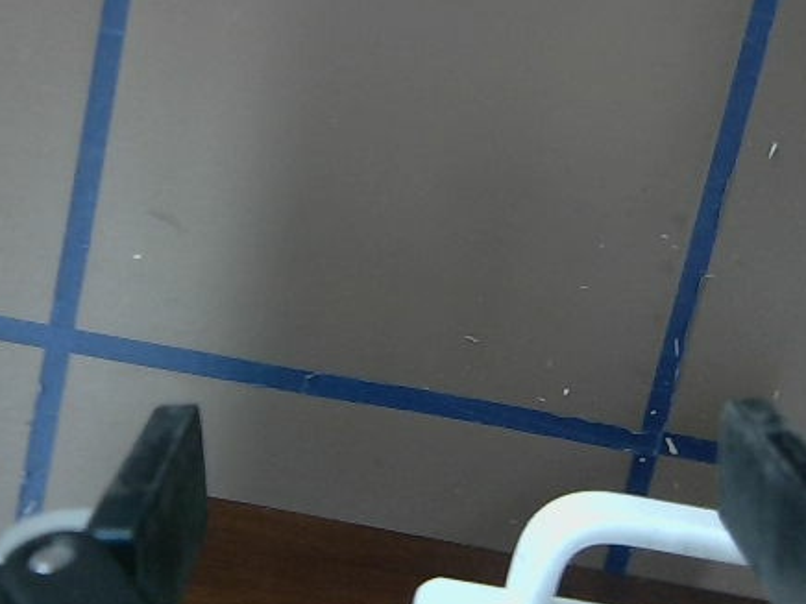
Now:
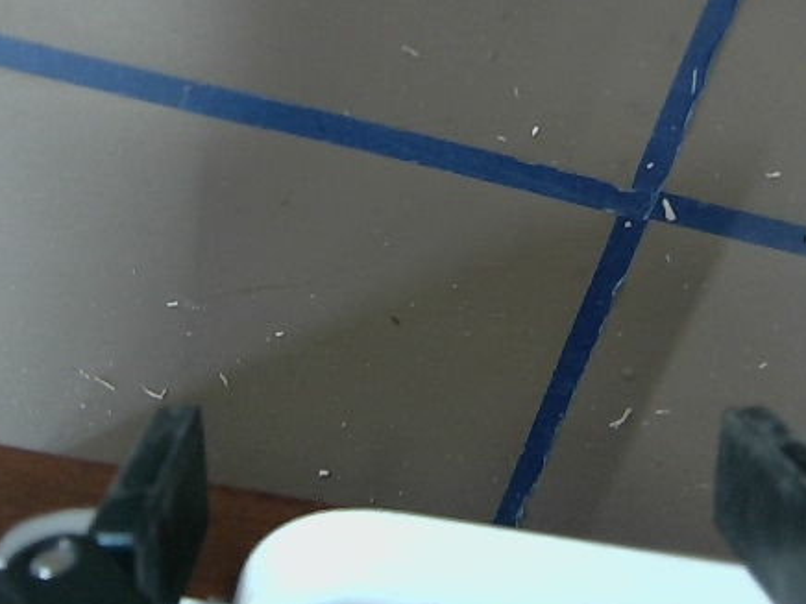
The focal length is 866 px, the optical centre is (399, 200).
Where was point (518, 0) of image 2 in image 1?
[546, 299]
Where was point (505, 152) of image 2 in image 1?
[546, 409]
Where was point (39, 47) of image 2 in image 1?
[199, 353]
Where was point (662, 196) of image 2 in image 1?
[665, 436]
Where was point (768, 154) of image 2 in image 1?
[737, 397]
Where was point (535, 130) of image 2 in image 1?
[566, 391]
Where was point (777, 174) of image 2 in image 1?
hidden
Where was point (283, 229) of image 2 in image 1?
[379, 484]
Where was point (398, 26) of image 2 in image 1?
[462, 322]
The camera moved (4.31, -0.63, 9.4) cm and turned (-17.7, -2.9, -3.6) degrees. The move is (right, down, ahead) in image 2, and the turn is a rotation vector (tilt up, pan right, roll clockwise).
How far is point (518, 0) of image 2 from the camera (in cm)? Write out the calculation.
Match in image 1: (546, 299)
Lens distortion: small
Corrected for the turn = (546, 299) rotated by (17.7, 2.9, 3.6) degrees = (596, 39)
Shift in x = 596 - 518 = 78 px
Pixels from centre = 596 - 399 = 197 px
Depth = (focal length · move right - pixels from centre · move ahead) / shift = (866 · 4.31 - 197 · 9.4) / 78 = (3732.46 - 1851.8) / 78 = 1880.66 / 78 = 24.1 cm
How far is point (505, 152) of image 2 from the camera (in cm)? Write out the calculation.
Match in image 1: (546, 409)
Lens distortion: small
Corrected for the turn = (546, 409) rotated by (17.7, 2.9, 3.6) degrees = (582, 148)
Shift in x = 582 - 505 = 77 px
Pixels from centre = 582 - 399 = 183 px
Depth = (focal length · move right - pixels from centre · move ahead) / shift = (866 · 4.31 - 183 · 9.4) / 77 = (3732.46 - 1720.2) / 77 = 2012.26 / 77 = 26.1 cm
